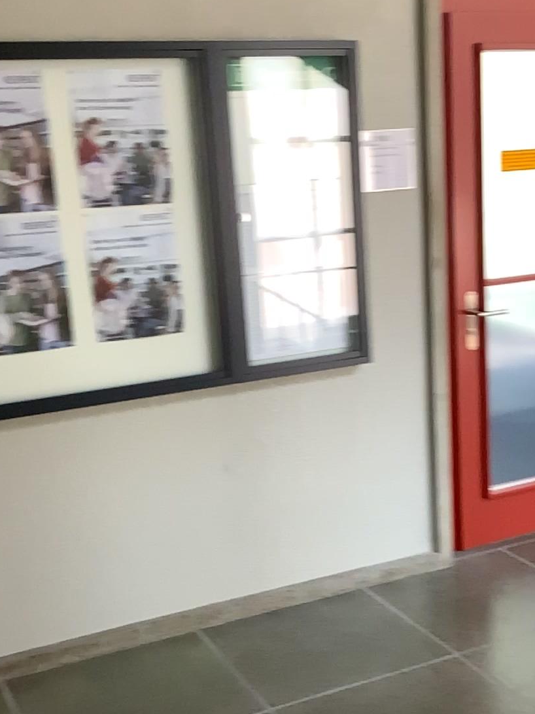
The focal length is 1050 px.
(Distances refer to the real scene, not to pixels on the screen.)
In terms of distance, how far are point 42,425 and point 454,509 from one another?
1.71 meters

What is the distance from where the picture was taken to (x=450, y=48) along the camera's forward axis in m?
3.89

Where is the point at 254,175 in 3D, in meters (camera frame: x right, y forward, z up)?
(-0.05, 3.60, 0.62)

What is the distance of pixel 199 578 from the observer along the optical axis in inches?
147

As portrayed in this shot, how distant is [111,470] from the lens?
356 cm

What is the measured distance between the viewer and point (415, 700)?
3112 mm

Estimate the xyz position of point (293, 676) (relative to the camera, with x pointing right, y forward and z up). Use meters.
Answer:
(0.08, 3.32, -1.02)

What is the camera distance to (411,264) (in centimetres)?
392

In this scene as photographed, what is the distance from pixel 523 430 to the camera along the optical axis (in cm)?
432

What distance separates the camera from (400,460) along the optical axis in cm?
404

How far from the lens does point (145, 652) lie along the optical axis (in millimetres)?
3541

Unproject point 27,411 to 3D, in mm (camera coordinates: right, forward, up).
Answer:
(-767, 3402, -176)

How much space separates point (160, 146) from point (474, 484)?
6.11 ft

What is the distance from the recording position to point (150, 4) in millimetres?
3370

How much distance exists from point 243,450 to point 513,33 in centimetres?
189

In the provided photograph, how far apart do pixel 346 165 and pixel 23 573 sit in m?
1.79
